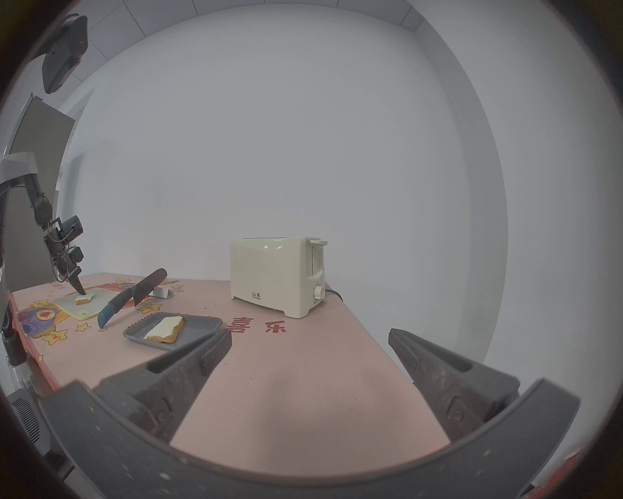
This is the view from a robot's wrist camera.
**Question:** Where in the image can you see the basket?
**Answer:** No basket in view, so I can't say.

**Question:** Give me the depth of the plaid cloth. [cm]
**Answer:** I can't find the plaid cloth in this picture.

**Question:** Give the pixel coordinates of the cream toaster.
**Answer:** [274, 275]

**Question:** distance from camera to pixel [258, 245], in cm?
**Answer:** Approximately 35.9 cm.

